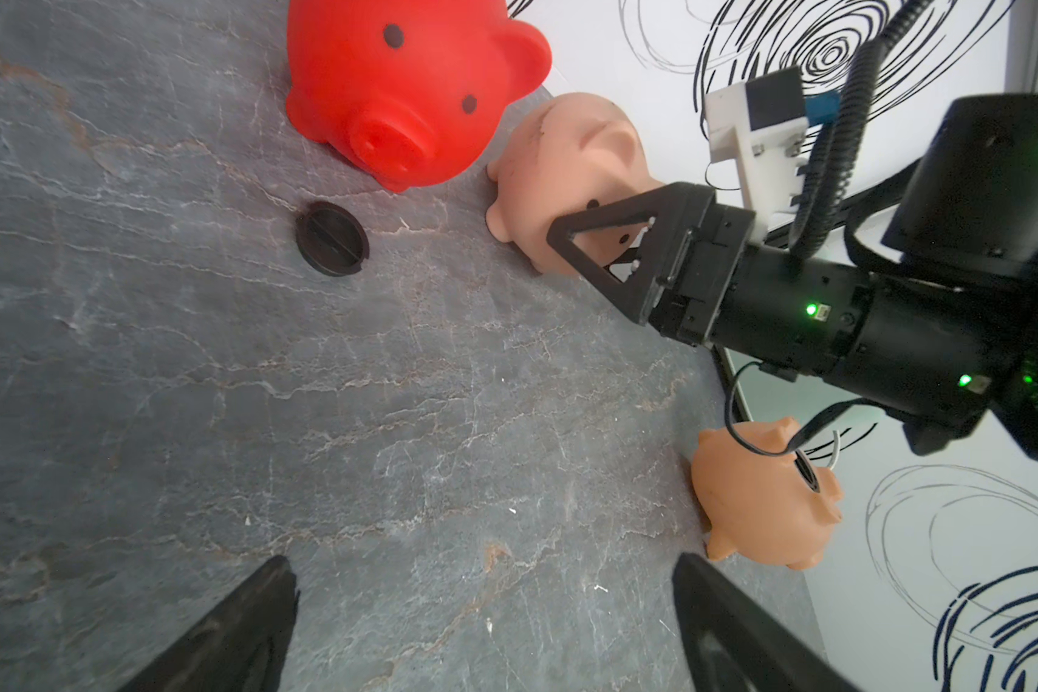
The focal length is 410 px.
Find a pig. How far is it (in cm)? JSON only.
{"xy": [411, 60], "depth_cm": 15.6}
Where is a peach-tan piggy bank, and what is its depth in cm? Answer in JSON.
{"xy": [569, 161], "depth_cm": 24.6}
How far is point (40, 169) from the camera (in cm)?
13.2
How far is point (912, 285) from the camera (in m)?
0.182
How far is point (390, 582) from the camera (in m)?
0.170
